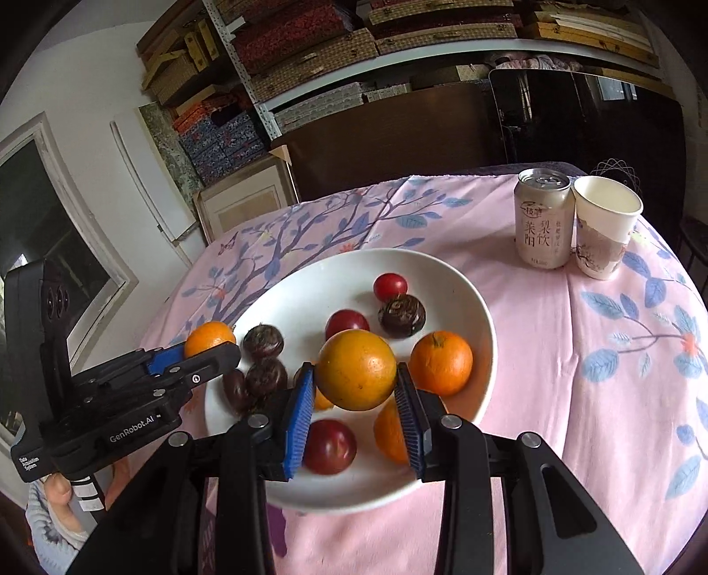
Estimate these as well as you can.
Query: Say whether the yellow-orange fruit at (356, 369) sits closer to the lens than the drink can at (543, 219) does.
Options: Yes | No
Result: Yes
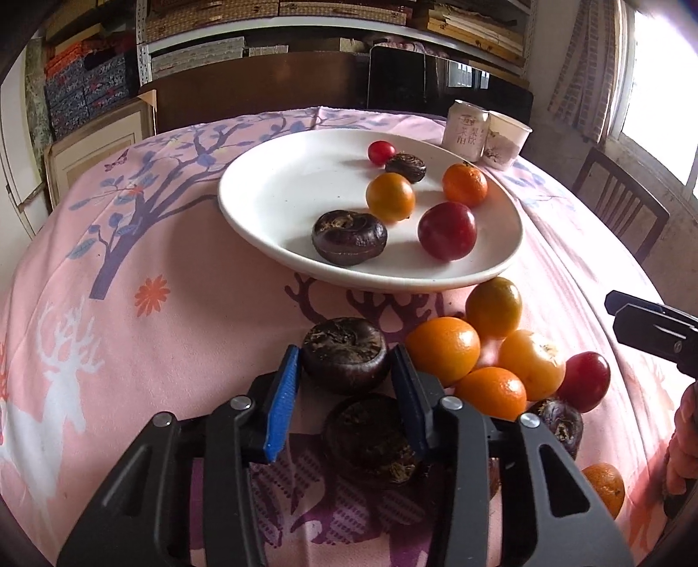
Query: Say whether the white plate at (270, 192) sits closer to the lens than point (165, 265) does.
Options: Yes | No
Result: No
